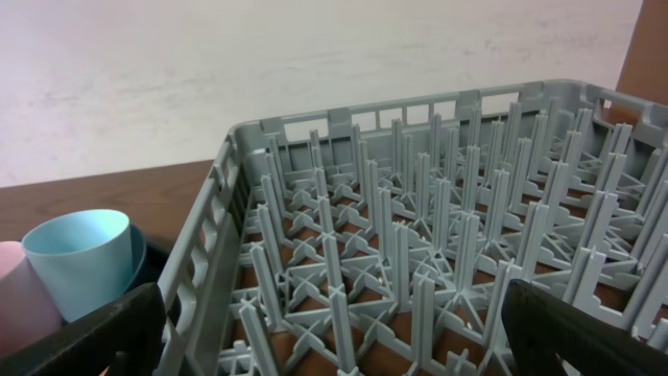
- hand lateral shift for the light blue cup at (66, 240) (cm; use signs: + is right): -23.8
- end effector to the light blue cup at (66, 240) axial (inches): 7.1
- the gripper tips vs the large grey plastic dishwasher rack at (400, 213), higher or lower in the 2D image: lower
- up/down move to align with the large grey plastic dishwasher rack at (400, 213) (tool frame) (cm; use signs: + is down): 12.8
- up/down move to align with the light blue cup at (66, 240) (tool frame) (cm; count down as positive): 9.8
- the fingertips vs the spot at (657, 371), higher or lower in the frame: higher
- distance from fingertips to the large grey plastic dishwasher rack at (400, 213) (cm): 32.5
